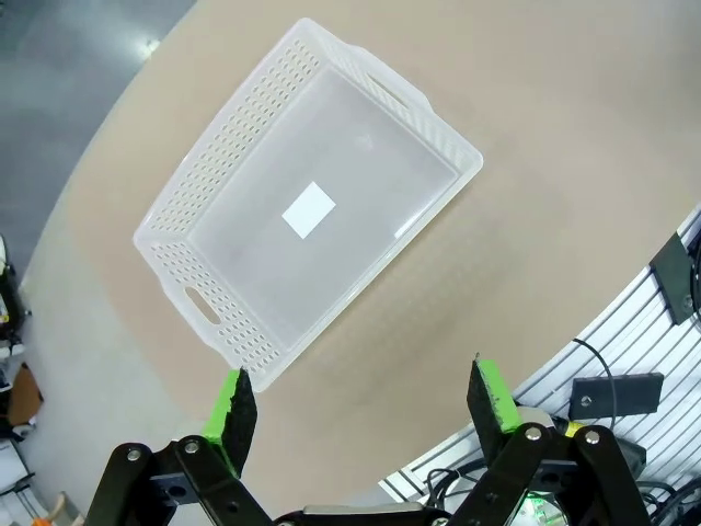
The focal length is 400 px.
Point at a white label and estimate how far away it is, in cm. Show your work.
Pixel: (312, 205)
Opposite edges: (292, 227), (324, 193)
Span in pixels = sqrt((324 - 292)^2 + (227 - 193)^2) = 47 px
Real span ≈ 4.9 cm
Depth = focal length * real span / span in pixels = 400 * 4.9 / 47 = 41.7 cm
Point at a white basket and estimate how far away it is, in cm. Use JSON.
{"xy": [326, 161], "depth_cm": 39.5}
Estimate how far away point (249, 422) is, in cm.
12.7
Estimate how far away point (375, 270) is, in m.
0.358
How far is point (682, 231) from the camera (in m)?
0.416
